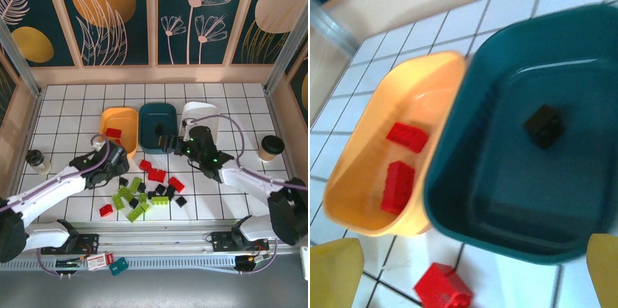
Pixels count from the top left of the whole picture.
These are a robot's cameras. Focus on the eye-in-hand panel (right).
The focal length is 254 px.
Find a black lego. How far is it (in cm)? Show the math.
Location: (543, 125)
Edges: (531, 141), (559, 112)
Apparent size = sqrt((559 - 531)^2 + (141 - 112)^2) = 40 px
Actual size: about 4.0 cm
Depth = focal length * actual size / apparent size = 254 * 4.0 / 40 = 25.4 cm
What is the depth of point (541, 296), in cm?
21.0
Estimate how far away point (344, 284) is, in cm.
8.1
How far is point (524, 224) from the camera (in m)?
0.24
